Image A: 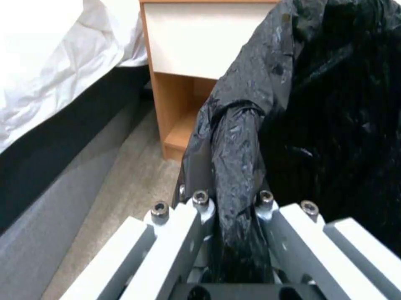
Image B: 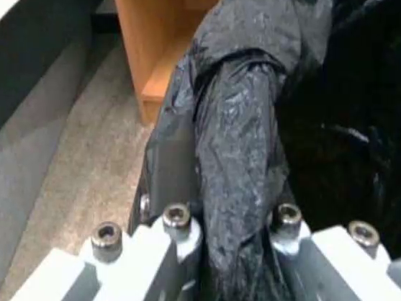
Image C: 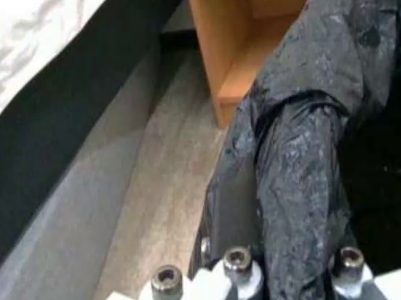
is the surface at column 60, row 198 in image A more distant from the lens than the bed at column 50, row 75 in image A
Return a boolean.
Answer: True
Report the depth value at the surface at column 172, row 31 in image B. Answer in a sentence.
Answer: The depth of the surface at column 172, row 31 in image B is 86.6 cm.
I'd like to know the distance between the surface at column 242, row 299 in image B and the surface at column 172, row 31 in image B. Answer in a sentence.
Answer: Measured point to point, the surface at column 242, row 299 in image B and the surface at column 172, row 31 in image B are 82.0 cm apart.
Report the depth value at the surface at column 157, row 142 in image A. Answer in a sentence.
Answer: The camera is separated from the surface at column 157, row 142 in image A by 87.0 cm.
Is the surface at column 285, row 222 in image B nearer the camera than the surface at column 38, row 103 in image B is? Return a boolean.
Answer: True
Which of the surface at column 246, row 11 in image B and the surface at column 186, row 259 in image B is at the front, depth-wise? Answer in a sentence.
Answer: Of the two, the surface at column 246, row 11 in image B and the surface at column 186, row 259 in image B, the one nearest the camera is the surface at column 186, row 259 in image B.
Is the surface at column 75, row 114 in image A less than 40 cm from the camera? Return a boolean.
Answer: False
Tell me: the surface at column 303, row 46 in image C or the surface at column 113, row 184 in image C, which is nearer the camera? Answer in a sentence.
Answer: Of the surface at column 303, row 46 in image C and the surface at column 113, row 184 in image C, the one in front from the camera's view is the surface at column 303, row 46 in image C.
